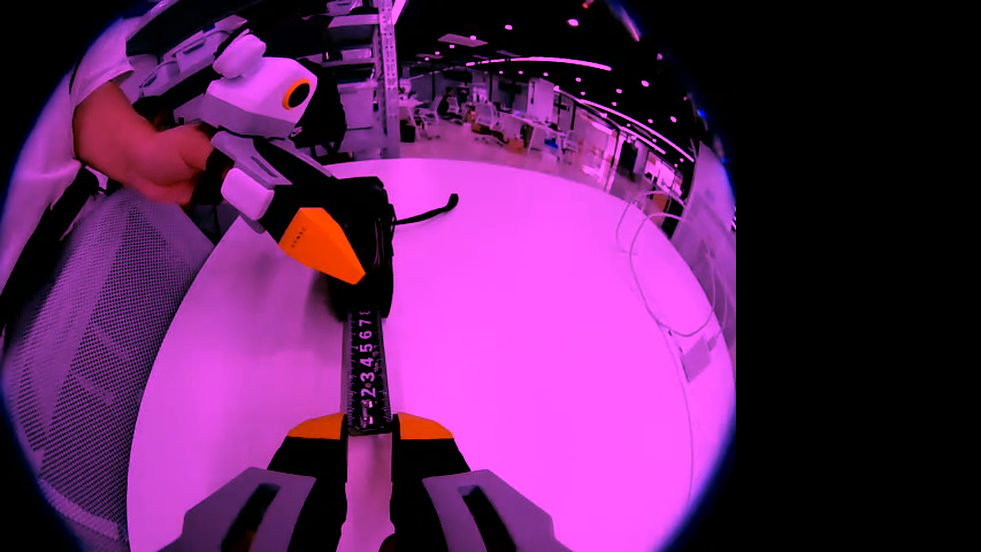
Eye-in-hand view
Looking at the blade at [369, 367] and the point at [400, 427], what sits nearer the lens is the point at [400, 427].
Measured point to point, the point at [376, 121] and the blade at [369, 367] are 48 in apart.
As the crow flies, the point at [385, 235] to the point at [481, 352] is 4 in.
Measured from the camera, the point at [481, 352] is 6 in away.
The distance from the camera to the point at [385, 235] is 6 in.
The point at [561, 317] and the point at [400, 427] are 7 in apart.
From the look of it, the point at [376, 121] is 38 in from the camera.
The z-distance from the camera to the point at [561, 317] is 7 in.
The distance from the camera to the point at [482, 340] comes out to 6 in.
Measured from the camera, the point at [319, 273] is 9 in away.
